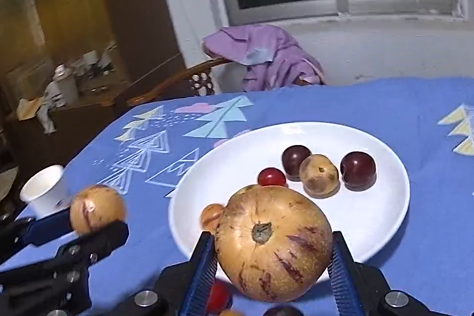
Prompt: which direction does the white plate at pixel (x=368, y=216) need to be dragged to reach the round brown fruit at pixel (x=275, y=237), right or left?
Response: Left.

Prompt: For grasp planning: is the width of the round brown fruit at pixel (x=275, y=237) less than 9 cm? (Y/N)
Response: Y.

Prompt: Okay, so there's the white plate at pixel (x=368, y=216). Is the round tan fruit at pixel (x=97, y=205) farther from the camera than that, or closer?
Response: Closer.

Prompt: Horizontally in the image, is the round brown fruit at pixel (x=275, y=237) on the left or the right of the round tan fruit at pixel (x=97, y=205)?
Response: Right.

